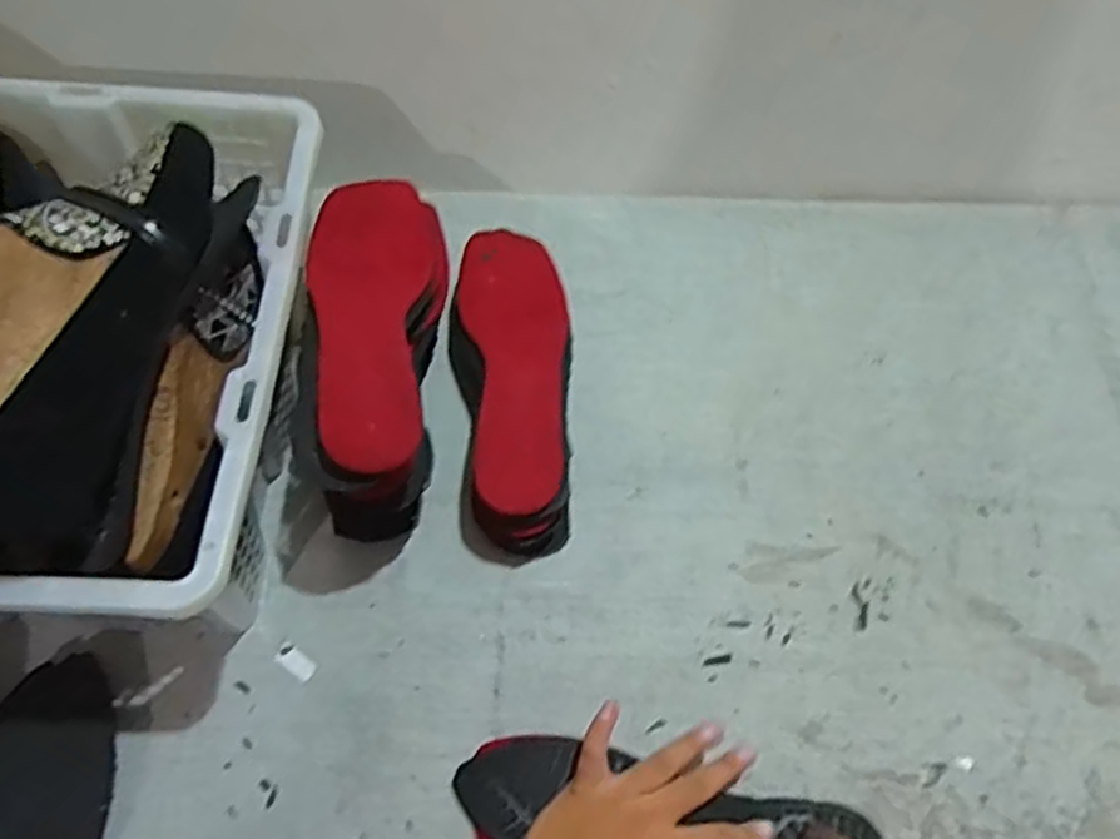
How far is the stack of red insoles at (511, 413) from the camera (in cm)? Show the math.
Opposite edges: (508, 231), (508, 554)
Real span ≈ 23.9 cm
Span in the image = 554 − 231 = 323 px
Focal length ≈ 840 px
Distance from the camera = focal length × real span / span in the image = 840 × 23.9 / 323 = 62.2 cm
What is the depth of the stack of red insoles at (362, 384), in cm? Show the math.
Opposite edges: (380, 180), (360, 540)
Real span ≈ 24.7 cm
Span in the image = √((380 − 360)² + (540 − 180)²) = 361 px
Distance from the camera = focal length × real span / span in the image = 840 × 24.7 / 361 = 57.5 cm
